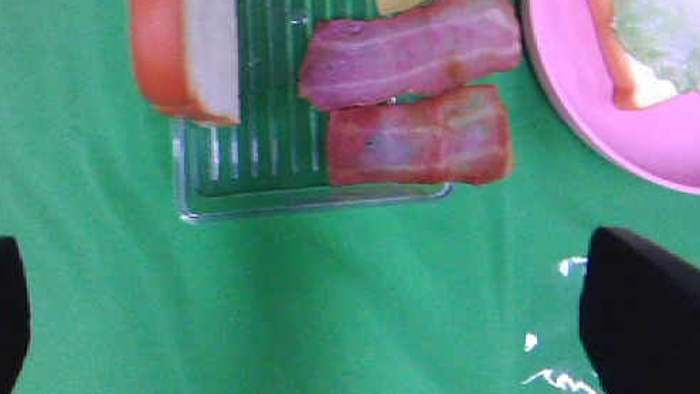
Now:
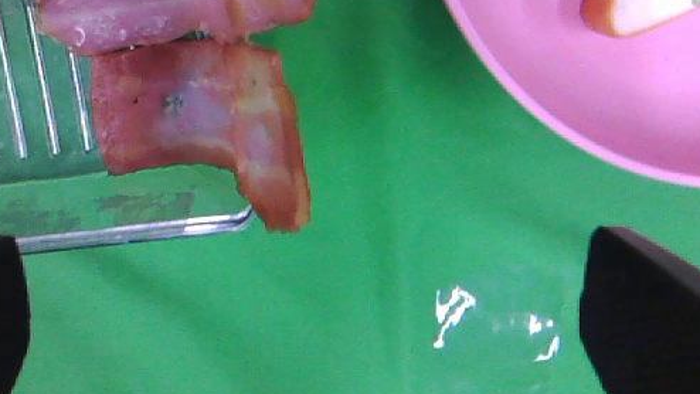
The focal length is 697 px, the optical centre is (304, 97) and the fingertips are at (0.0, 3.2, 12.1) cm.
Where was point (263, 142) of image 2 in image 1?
[477, 136]
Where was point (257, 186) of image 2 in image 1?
[463, 167]
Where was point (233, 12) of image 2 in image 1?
[455, 71]
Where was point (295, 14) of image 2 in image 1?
[507, 65]
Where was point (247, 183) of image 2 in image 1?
[448, 171]
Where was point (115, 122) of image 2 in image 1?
[339, 152]
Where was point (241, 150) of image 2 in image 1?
[447, 152]
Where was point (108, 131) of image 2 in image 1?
[334, 157]
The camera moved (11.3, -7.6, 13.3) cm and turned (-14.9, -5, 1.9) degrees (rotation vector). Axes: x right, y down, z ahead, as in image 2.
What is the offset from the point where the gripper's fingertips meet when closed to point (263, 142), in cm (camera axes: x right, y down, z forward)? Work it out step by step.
Same point in image 1: (477, 136)
Lens distortion: small
Without the rotation = (477, 136) rotated by (14.9, 5, -1.9) degrees = (546, -56)
Shift in x = 546 − 263 = 283 px
Pixels from centre = 546 − 304 = 242 px
Depth = (focal length × move right − pixels from centre × move ahead) / shift = (697 × 11.3 − 242 × 13.3) / 283 = (7876.1 − 3218.6) / 283 = 4657.5 / 283 = 16.5 cm
Right of the camera = (x − centre x) × depth / focal length = (263 − 304) × 16.5 / 697 = -1.0 cm
Down from the camera = (y − centre y) × depth / focal length = (142 − 97) × 16.5 / 697 = 1.1 cm
Offset = (right, down, depth) − fingertips = (-1.0, 1.1, 16.5) − (0.0, 3.2, 12.1) = (-1.0, -2.1, 4.4) cm
Would closing now pinch that exact spot? no
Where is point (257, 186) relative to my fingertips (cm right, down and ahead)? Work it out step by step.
Same point in image 1: (463, 167)
Lens distortion: small
Without the rotation = (463, 167) rotated by (14.9, 5, -1.9) degrees = (530, -23)
Shift in x = 530 − 257 = 273 px
Pixels from centre = 530 − 304 = 226 px
Depth = (focal length × move right − pixels from centre × move ahead) / shift = (697 × 11.3 − 226 × 13.3) / 273 = (7876.1 − 3005.8) / 273 = 4870.3 / 273 = 17.8 cm
Right of the camera = (x − centre x) × depth / focal length = (257 − 304) × 17.8 / 697 = -1.2 cm
Down from the camera = (y − centre y) × depth / focal length = (186 − 97) × 17.8 / 697 = 2.3 cm
Offset = (right, down, depth) − fingertips = (-1.2, 2.3, 17.8) − (0.0, 3.2, 12.1) = (-1.2, -0.9, 5.7) cm
Would closing now pinch that exact spot? no
